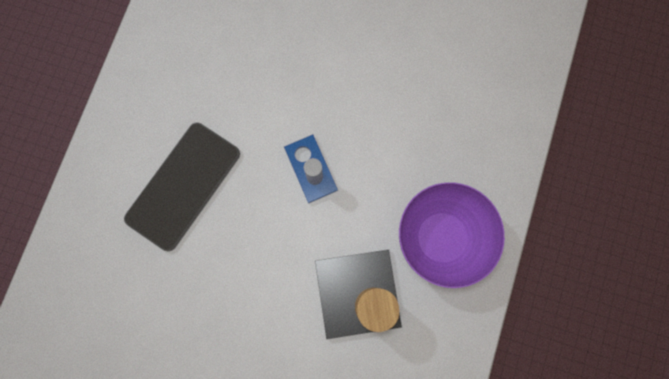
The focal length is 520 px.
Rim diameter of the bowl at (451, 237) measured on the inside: 113 millimetres
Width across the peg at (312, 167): 20 millimetres
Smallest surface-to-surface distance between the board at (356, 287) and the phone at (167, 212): 147 millimetres
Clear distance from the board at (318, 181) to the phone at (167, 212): 54 millimetres
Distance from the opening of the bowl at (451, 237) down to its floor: 48 millimetres
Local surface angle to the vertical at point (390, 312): 90 deg
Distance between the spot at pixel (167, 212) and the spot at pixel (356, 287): 242 millimetres
